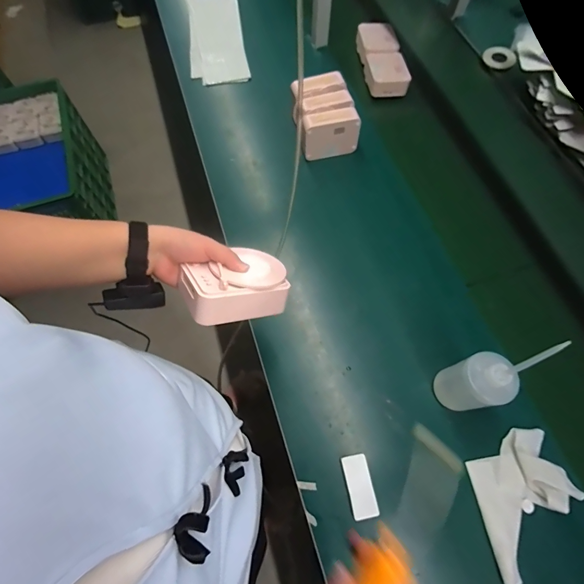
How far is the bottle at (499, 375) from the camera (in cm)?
52.5
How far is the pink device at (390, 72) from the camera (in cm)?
91.6
